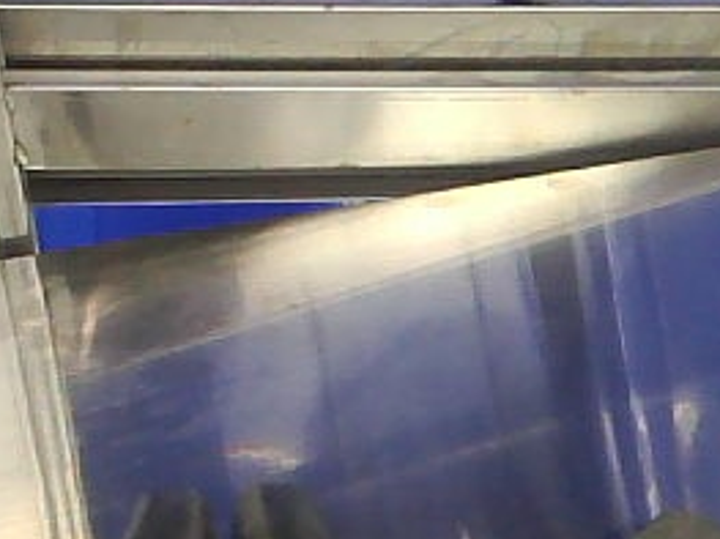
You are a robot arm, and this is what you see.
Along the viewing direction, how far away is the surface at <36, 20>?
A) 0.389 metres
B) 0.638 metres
B)
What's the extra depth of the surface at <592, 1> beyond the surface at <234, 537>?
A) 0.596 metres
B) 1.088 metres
A)
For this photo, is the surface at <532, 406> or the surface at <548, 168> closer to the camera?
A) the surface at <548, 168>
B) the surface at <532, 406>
B)
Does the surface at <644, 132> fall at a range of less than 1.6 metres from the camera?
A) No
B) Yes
B)
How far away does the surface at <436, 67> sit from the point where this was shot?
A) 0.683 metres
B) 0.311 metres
A)
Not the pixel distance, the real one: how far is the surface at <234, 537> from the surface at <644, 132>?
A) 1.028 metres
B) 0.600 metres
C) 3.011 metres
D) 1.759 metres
B)
